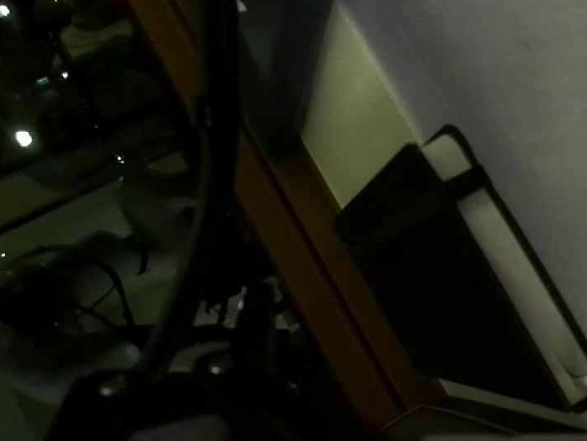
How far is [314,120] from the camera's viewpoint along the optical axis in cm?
32.2

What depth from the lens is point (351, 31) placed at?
0.23 metres

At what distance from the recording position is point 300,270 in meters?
0.38

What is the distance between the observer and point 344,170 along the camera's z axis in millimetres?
320

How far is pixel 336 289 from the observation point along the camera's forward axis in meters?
0.37

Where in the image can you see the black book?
(451, 279)

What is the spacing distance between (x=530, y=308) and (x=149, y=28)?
1.082ft

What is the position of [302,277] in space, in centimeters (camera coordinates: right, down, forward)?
(0.6, 3.5, 37.8)

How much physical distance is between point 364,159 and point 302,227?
0.340ft

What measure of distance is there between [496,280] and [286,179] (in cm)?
20.5

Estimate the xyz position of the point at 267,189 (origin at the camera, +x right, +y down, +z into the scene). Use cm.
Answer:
(-1.6, -1.9, 38.1)

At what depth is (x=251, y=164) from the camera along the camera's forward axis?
382 millimetres

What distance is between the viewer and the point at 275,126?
326mm

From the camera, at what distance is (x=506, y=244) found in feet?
0.60
